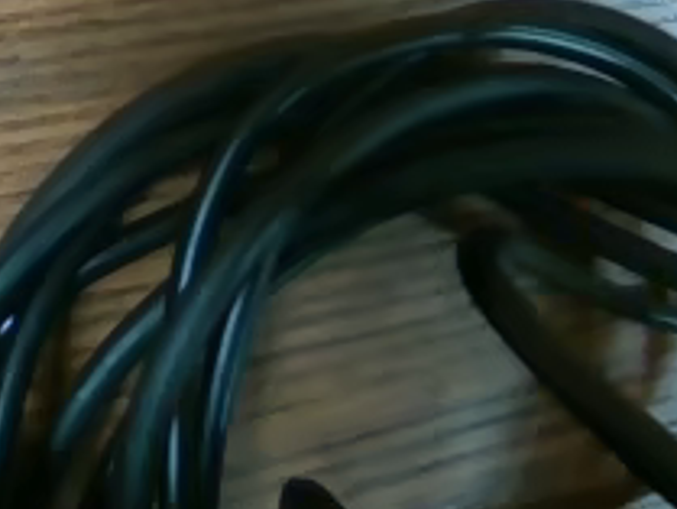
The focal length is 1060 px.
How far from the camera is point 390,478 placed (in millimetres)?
127

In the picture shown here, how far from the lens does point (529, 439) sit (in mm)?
134

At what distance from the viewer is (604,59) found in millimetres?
119

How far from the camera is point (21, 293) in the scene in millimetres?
99

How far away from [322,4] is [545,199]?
32 millimetres

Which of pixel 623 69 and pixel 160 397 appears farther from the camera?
pixel 623 69

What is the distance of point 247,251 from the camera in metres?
0.10

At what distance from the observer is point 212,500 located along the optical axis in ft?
0.34

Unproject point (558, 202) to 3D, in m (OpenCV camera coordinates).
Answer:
(0.023, -0.006, 0.121)

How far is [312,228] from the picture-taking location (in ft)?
0.35

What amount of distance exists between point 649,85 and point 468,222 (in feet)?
0.08

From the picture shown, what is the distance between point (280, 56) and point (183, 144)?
14 millimetres

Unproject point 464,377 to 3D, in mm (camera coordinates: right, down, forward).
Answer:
(14, 14, 129)

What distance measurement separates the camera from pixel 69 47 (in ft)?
0.33

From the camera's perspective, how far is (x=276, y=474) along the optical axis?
0.12 m

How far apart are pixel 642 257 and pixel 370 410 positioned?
1.33 inches

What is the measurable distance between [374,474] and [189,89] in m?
0.05

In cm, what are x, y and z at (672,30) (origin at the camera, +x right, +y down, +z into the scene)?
(3.9, -2.7, 13.4)

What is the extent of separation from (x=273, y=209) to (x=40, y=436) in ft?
0.11
